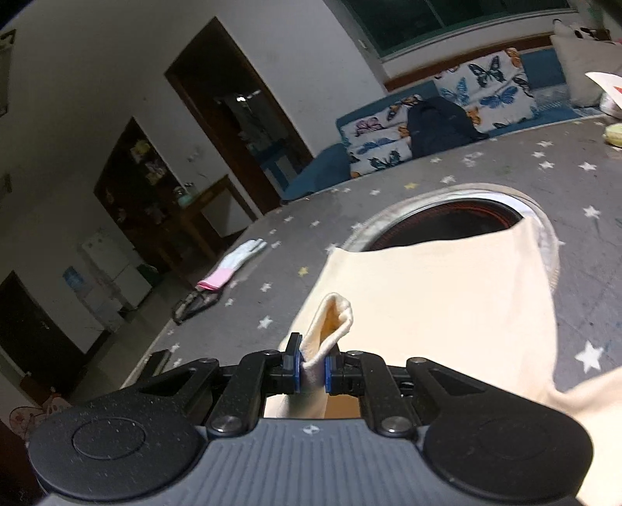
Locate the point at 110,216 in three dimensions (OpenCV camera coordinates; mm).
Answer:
(-3423, -928, 4060)

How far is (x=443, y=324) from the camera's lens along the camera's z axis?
0.767 feet

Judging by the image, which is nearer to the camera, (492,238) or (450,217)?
(492,238)

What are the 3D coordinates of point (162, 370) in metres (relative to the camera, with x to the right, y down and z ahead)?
(-0.270, 0.183, 0.461)

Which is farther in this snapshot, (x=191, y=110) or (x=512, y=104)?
(x=191, y=110)

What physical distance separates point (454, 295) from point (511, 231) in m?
0.106

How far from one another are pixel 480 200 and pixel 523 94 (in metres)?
1.495

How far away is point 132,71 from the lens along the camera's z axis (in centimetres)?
213.3

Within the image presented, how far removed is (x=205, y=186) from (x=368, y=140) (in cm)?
198.9

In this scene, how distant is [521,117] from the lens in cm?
110.9

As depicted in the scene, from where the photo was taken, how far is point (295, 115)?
6.818ft

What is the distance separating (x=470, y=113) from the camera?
51.22 inches

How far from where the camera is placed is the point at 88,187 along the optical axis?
3774 millimetres

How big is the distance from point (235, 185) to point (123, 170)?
2049 mm

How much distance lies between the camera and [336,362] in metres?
0.100

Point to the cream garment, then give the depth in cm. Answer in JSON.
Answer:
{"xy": [427, 295], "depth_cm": 27.1}

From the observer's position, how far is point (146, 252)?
13.802 ft
